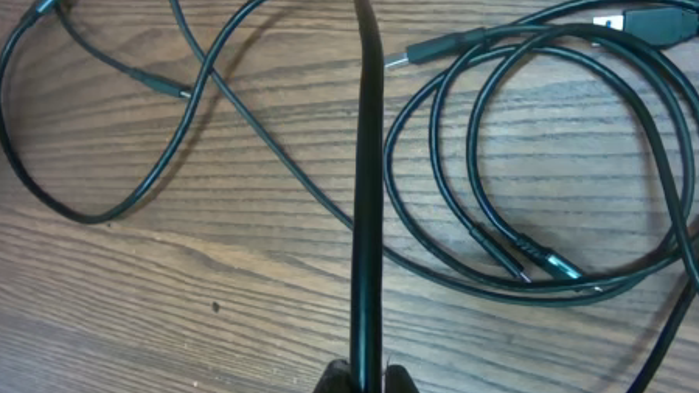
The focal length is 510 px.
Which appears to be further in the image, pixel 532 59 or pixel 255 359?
pixel 255 359

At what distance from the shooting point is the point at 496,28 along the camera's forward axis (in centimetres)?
23.0

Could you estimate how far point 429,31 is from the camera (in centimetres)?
24.8

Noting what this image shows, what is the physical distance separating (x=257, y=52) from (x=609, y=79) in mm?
180

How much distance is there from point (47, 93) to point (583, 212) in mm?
330

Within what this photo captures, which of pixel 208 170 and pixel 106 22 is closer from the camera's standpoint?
pixel 208 170

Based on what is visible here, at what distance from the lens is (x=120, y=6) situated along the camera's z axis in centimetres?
31.5

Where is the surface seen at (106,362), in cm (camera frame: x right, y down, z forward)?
(-15.2, 10.4, 32.1)

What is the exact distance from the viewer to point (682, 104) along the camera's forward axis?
0.688 ft

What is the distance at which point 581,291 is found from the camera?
22.2 cm

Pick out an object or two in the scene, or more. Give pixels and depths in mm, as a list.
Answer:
- coil [587, 162]: 223 mm

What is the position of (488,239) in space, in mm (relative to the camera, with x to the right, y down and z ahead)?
(66, 21, 234)

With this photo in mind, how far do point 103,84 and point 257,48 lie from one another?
108 millimetres

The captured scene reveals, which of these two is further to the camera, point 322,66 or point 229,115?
point 229,115

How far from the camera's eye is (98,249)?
32.2 cm

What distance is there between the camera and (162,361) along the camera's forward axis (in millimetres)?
306

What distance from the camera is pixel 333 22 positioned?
267 mm

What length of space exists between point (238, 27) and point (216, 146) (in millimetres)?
68
